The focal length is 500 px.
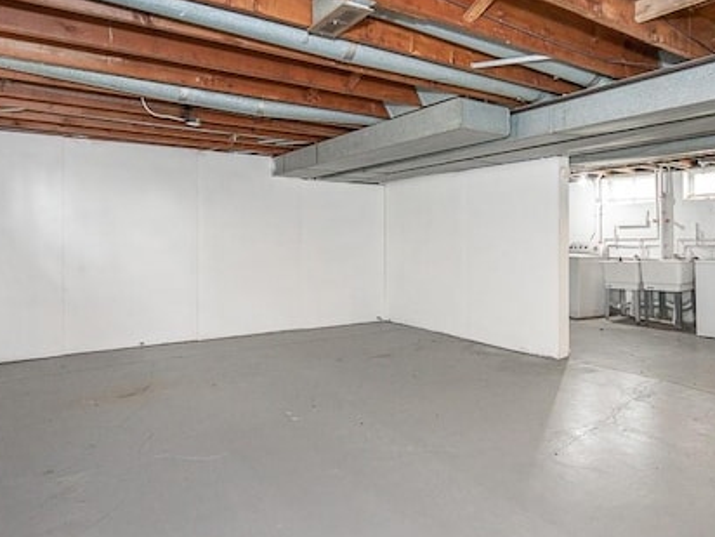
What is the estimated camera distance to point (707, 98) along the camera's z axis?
7.91 feet

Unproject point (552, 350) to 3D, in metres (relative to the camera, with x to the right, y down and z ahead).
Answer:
(1.80, 0.74, 4.56)

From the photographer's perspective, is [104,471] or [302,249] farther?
[302,249]

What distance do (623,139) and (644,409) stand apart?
6.46ft

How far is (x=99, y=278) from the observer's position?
5178 millimetres

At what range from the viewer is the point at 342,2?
190 centimetres

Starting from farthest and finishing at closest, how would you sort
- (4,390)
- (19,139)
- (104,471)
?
(19,139) → (4,390) → (104,471)

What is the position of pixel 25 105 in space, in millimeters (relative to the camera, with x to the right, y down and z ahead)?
(-2304, -1150, 3586)

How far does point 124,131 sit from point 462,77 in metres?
3.28

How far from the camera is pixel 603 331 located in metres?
5.85

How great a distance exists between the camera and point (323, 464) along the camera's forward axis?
2.62m

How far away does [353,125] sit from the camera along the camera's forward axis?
415 cm

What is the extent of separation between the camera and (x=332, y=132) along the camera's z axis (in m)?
4.50

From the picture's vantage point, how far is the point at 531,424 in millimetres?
3044

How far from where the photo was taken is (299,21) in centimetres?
212

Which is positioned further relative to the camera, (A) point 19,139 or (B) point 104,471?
(A) point 19,139

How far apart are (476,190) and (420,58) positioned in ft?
9.69

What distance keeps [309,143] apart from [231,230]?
1.47 meters

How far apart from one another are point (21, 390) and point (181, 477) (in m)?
2.20

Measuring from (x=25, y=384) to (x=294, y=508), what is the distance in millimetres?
2974

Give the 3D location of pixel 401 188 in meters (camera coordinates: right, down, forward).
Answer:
(0.59, -1.05, 6.42)

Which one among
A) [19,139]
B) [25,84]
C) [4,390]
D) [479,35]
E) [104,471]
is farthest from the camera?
[19,139]

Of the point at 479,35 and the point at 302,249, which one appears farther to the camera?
the point at 302,249
